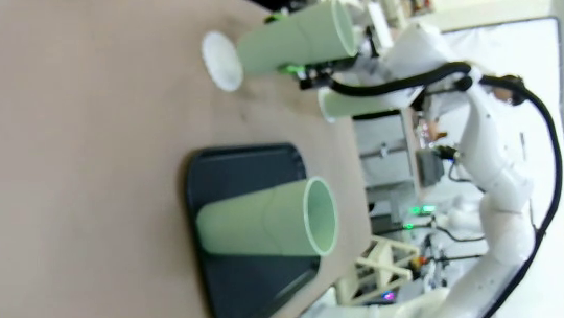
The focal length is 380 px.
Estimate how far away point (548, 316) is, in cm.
268.9
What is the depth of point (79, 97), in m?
0.345
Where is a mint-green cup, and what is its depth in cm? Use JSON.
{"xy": [286, 220], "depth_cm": 39.2}
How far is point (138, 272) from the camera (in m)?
0.393
